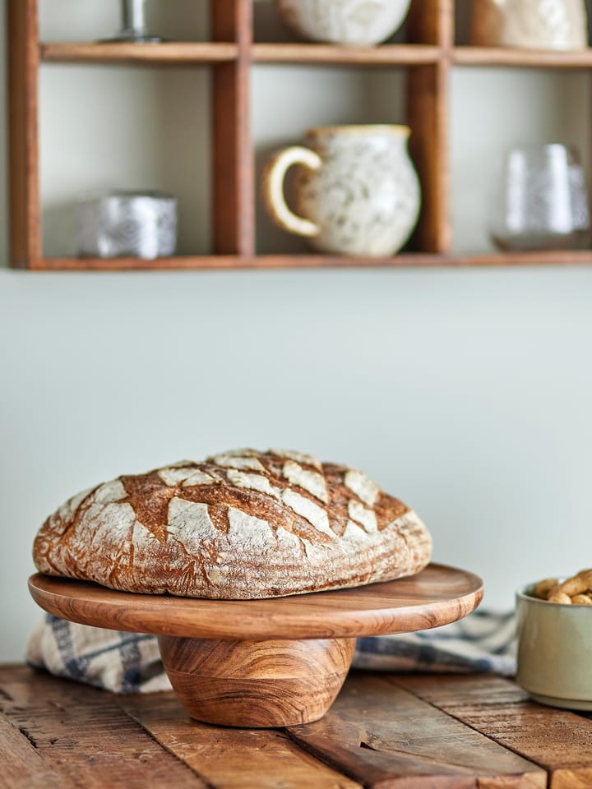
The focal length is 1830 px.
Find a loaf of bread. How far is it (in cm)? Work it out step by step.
Location: (233, 528)
Endpoints: (36, 538), (424, 528)
Size in pixels = √((424 − 36)² + (538 − 528)²) = 388 px
Actual size ≈ 28.3 cm
Depth = focal length × actual size ÷ size in pixels = 1830 × 28.3 ÷ 388 = 133.5 cm
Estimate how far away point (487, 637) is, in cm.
157.0
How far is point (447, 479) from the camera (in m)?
1.649
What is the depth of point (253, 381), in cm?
160.3
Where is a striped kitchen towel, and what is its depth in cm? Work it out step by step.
Location: (375, 652)
Endpoints: (26, 658), (513, 645)
Size in pixels = √((513 − 26)² + (658 − 645)²) = 487 px
Actual size ≈ 39.9 cm
Depth = focal length × actual size ÷ size in pixels = 1830 × 39.9 ÷ 487 = 149.9 cm
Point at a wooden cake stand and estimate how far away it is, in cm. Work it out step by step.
Location: (265, 637)
Endpoints: (42, 607), (479, 601)
Size in pixels = √((479 − 42)² + (607 − 601)²) = 437 px
Actual size ≈ 31.6 cm
Depth = focal length × actual size ÷ size in pixels = 1830 × 31.6 ÷ 437 = 132.3 cm
